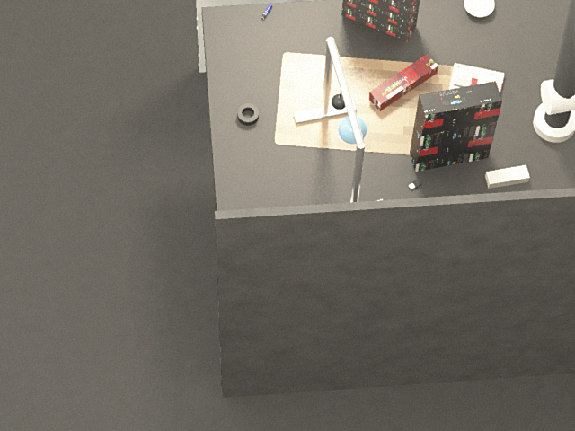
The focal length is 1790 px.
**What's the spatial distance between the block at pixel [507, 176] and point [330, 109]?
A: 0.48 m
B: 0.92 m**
A

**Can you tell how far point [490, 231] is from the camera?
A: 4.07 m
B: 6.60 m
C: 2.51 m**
A

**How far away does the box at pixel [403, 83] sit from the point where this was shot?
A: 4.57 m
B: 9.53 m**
A

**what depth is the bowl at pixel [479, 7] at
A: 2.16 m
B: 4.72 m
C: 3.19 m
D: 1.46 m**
B

